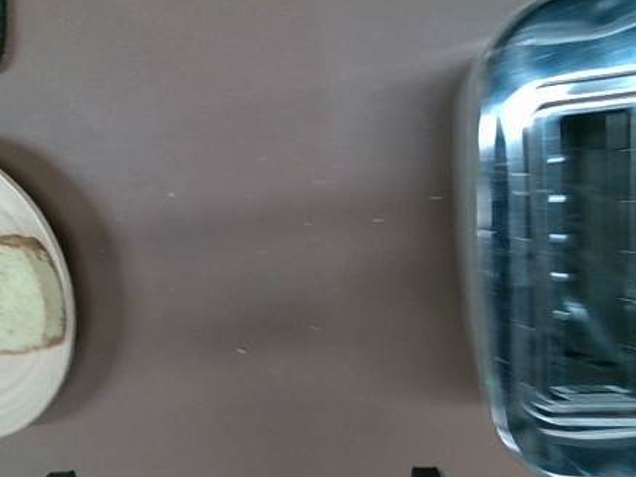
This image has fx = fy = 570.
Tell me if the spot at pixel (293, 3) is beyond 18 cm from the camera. Yes.
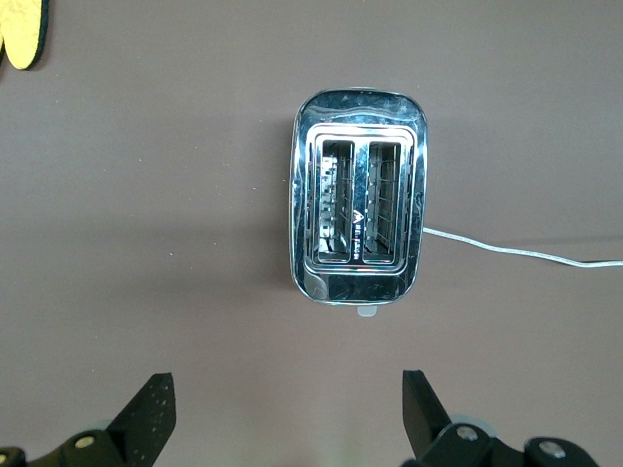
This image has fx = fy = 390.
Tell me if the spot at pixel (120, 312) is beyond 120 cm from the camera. No.
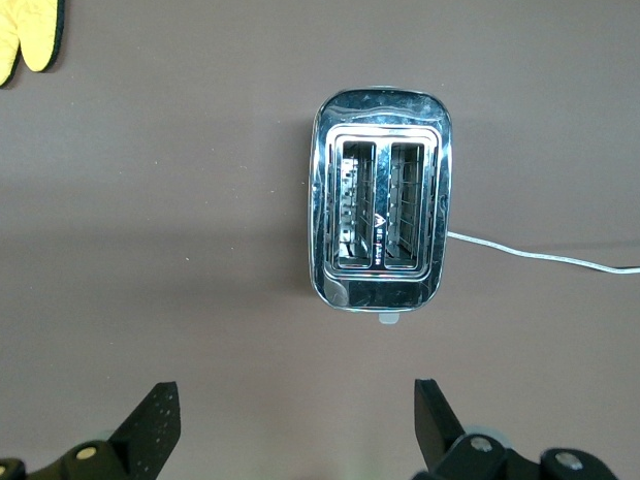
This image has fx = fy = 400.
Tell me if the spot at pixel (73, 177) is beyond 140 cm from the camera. No.
